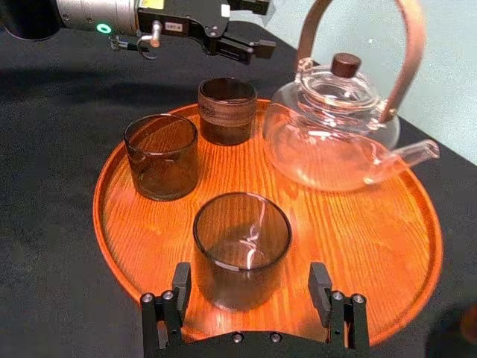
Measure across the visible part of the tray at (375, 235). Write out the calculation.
True size ≈ 31.0 cm
Opposite edges: (93, 215), (439, 225)
Size in the image = √((439 - 93)² + (225 - 215)²) = 346 px
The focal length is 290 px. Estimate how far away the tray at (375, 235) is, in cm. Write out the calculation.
Distance = focal length × true size / size in the image = 290 × 31.0 / 346 = 26.0 cm
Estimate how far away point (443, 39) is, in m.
0.385
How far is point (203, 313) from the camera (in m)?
0.209
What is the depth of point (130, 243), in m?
0.246
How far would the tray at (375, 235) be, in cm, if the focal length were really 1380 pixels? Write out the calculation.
Distance = focal length × true size / size in the image = 1380 × 31.0 / 346 = 123.6 cm
